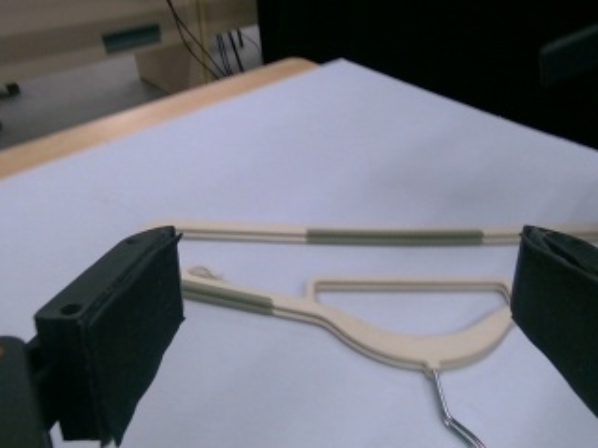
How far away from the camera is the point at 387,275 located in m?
0.313

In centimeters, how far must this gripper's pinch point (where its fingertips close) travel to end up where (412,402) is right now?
16.8

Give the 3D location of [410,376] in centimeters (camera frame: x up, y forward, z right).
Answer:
(-9.4, 24.9, 6.9)

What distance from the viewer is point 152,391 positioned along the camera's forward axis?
0.780 ft

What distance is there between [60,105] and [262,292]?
75.60 inches

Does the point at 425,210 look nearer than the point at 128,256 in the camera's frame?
No

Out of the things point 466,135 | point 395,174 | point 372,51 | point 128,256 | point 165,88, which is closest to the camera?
point 128,256

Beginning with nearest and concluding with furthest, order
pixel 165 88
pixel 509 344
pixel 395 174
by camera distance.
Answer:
1. pixel 509 344
2. pixel 395 174
3. pixel 165 88

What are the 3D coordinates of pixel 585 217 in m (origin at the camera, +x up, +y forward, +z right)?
(0.006, 0.371, 0.268)

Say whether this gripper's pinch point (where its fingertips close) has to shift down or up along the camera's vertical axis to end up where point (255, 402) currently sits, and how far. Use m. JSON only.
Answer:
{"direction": "down", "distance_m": 0.096}

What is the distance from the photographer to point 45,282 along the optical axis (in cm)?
29.6

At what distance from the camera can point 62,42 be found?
1.281 meters

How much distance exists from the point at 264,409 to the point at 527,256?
189 mm

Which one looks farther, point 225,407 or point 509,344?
point 509,344

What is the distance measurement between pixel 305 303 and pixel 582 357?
21.7cm

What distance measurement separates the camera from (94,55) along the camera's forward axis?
1367 mm

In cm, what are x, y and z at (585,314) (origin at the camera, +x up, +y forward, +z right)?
(-1.7, 7.3, 5.2)

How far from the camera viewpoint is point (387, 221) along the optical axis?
1.184 ft

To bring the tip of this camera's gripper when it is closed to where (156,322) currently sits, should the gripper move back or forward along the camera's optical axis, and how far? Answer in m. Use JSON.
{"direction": "back", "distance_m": 0.031}

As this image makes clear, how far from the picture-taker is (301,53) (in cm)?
139.4

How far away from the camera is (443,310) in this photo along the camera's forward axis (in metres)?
0.288

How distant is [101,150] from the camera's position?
0.432 m

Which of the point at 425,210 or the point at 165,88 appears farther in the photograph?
the point at 165,88

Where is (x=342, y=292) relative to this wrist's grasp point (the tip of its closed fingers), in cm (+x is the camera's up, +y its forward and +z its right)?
(-4.3, 18.6, 2.1)

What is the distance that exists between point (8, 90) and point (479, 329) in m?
2.262

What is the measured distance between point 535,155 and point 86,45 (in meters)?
1.408

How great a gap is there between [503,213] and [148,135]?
1.247 feet
